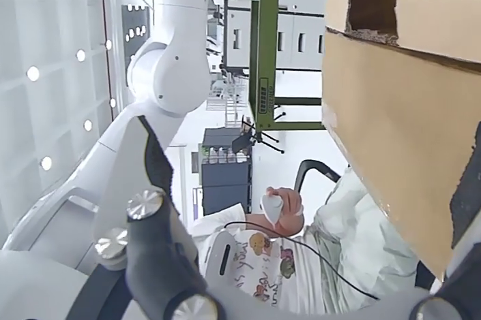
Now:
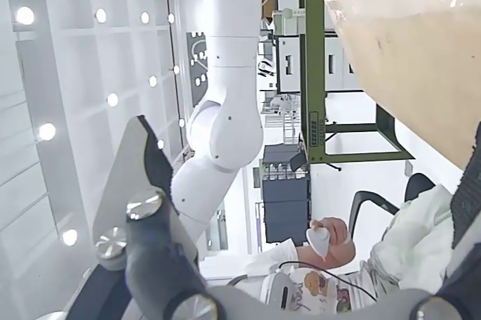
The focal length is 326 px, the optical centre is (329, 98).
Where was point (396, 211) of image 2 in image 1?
[338, 178]
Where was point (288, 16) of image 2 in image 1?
out of view
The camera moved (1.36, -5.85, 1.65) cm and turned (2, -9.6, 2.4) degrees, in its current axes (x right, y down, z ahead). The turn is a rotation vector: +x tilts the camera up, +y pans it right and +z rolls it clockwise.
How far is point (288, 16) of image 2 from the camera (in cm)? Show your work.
Match in image 1: out of view, so can't triangulate
Depth by eye ≈ 95.5 cm
